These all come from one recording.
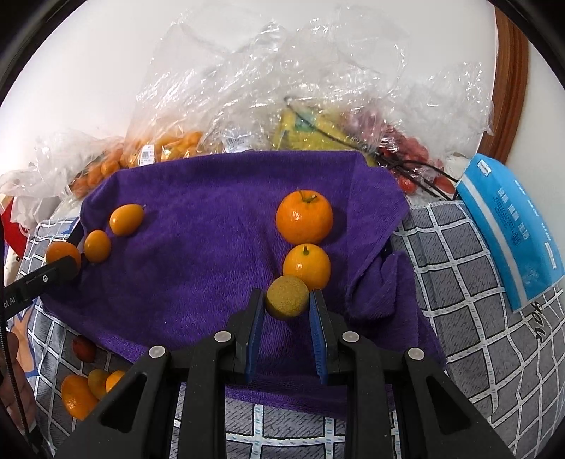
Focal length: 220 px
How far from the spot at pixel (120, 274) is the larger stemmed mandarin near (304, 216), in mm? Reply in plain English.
The actual distance between the larger stemmed mandarin near (304, 216) and the spot at pixel (120, 274) is close to 175 mm.

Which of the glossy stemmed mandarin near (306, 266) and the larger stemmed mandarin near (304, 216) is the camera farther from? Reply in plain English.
Looking at the glossy stemmed mandarin near (306, 266) and the larger stemmed mandarin near (304, 216), the one further back is the larger stemmed mandarin.

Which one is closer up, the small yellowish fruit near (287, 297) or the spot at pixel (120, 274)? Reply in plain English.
From the camera's viewpoint, the closer of the small yellowish fruit near (287, 297) and the spot at pixel (120, 274) is the small yellowish fruit near (287, 297).

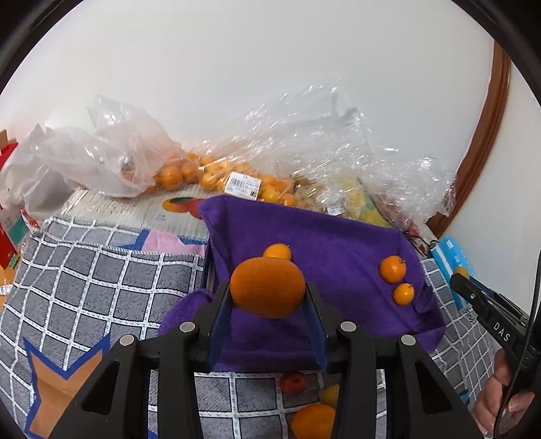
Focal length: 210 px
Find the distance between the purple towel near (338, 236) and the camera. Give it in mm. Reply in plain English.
The camera sees the purple towel near (338, 236) at a depth of 316 mm.

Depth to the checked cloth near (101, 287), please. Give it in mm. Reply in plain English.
The range from the camera to the checked cloth near (101, 287) is 167 mm.

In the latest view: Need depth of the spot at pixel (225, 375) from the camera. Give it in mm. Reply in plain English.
The spot at pixel (225, 375) sits 148 mm from the camera.

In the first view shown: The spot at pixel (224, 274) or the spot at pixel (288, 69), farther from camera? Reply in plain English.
Out of the spot at pixel (224, 274) and the spot at pixel (288, 69), the one further from the camera is the spot at pixel (288, 69).

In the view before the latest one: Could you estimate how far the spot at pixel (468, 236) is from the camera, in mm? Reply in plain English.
The distance between the lens and the spot at pixel (468, 236) is 154 mm.

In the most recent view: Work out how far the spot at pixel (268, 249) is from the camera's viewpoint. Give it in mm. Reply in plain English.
The z-distance from the camera to the spot at pixel (268, 249) is 236 mm.

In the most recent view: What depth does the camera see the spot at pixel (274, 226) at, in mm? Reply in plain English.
The spot at pixel (274, 226) is at a depth of 291 mm.

